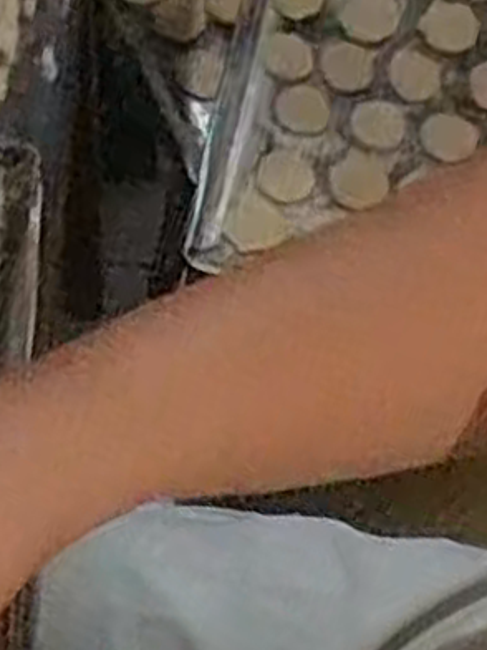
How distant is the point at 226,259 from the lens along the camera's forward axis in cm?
60.1

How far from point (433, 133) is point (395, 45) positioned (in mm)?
61

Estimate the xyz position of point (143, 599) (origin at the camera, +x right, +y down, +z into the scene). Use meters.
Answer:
(-0.040, 0.111, 0.475)

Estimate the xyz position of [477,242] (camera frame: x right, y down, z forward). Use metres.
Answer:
(0.060, -0.021, 0.315)

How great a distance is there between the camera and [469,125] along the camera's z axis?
2.169ft

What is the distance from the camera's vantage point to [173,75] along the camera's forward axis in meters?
0.656

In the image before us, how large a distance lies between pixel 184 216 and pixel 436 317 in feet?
1.021

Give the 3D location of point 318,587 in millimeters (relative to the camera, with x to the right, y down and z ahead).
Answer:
(30, 105, 475)

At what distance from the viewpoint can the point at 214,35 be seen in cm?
68.3

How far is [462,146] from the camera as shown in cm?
65.7

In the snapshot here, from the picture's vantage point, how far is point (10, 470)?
0.254 m

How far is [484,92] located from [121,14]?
7.89 inches

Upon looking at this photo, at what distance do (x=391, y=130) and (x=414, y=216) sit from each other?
13.39 inches

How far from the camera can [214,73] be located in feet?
2.202

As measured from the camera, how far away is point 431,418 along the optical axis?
1.007 feet

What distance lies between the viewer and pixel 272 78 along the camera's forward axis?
0.655m
